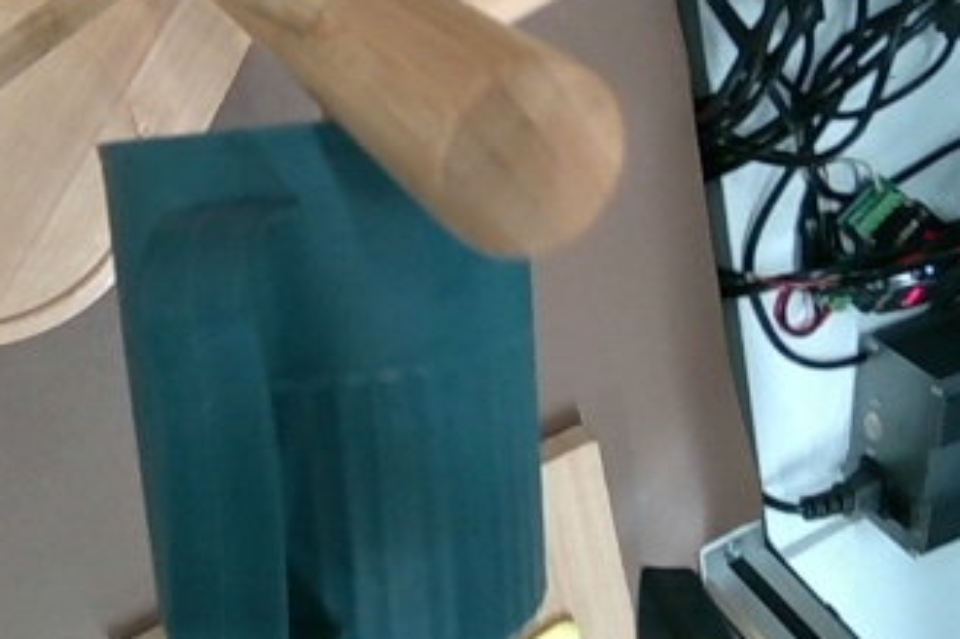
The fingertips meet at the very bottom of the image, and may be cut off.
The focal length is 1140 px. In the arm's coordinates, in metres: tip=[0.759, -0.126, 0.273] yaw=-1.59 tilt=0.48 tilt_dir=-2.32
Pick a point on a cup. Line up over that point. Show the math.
Cup: pixel (331, 412)
Where the gripper would land: (275, 574)
Error right in the picture ≈ 0.011 m
Error up in the picture ≈ 0.026 m
Picture right, in the arm's axes = (cos(yaw), sin(yaw)) = (cos(-1.59), sin(-1.59)) = (-0.019, -1.000)
Picture up, in the arm's axes = (-sin(yaw), cos(yaw)) = (1.000, -0.019)
Move = error right × picture right + error up × picture up = 0.011 × (-0.019, -1.000) + 0.026 × (1.000, -0.019) = (0.026, -0.011) m
Goal = tip + move = (0.759, -0.126) + (0.026, -0.011) = (0.785, -0.137) m
Distance to move = √(0.026² + (-0.011)²) = 0.028 m
Lined up to begin with (within 0.02 m)? 0.028 ≥ 0.02, so no
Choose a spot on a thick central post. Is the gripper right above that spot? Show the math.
Thick central post: pixel (424, 62)
Where the gripper would land: (275, 574)
Error right in the picture ≈ 0.018 m
Error up in the picture ≈ 0.084 m
Picture right, in the arm's axes = (cos(yaw), sin(yaw)) = (cos(-1.59), sin(-1.59)) = (-0.019, -1.000)
Picture up, in the arm's axes = (-sin(yaw), cos(yaw)) = (1.000, -0.019)
Move = error right × picture right + error up × picture up = 0.018 × (-0.019, -1.000) + 0.084 × (1.000, -0.019) = (0.084, -0.020) m
Goal = tip + move = (0.759, -0.126) + (0.084, -0.020) = (0.843, -0.146) m
Distance to move = √(0.084² + (-0.020)²) = 0.086 m
Lined up (within 0.02 m)? 0.086 ≥ 0.02, so no
